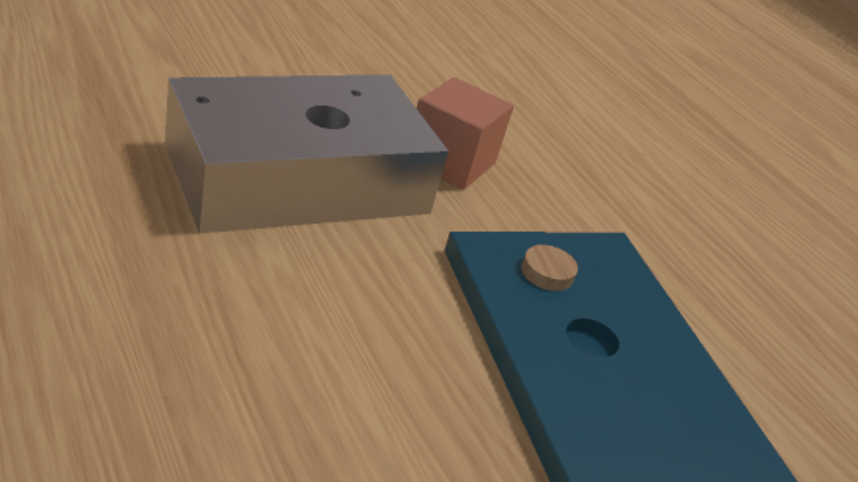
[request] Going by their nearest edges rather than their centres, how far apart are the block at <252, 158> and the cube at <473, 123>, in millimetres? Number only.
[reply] 5
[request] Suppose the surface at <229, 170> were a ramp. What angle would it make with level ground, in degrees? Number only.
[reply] 89
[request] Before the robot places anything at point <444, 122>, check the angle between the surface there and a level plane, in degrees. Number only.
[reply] 89
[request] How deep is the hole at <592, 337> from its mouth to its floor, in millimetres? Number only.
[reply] 7
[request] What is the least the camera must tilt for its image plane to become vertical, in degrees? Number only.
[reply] 36
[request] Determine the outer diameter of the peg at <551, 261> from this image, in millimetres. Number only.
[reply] 22
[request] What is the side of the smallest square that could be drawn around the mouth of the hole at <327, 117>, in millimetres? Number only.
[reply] 19
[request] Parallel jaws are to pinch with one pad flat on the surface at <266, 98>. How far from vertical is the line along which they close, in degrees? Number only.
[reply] 0
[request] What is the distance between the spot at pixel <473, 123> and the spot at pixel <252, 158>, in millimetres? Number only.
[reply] 110
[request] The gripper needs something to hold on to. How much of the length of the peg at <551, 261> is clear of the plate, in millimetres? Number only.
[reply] 6
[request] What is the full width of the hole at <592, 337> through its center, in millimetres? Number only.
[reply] 21
